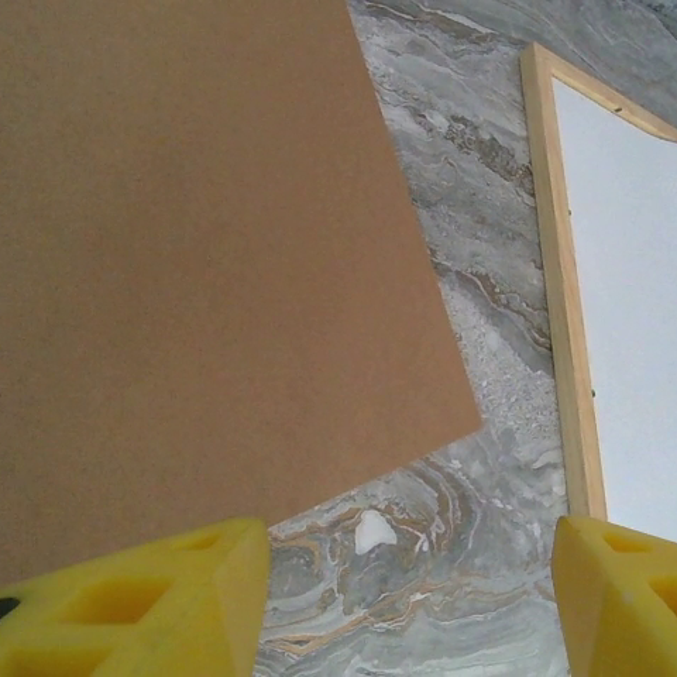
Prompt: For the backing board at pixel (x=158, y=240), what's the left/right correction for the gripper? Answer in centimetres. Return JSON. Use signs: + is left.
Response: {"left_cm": 9.8}

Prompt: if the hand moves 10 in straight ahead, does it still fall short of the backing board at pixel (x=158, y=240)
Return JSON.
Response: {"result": false}

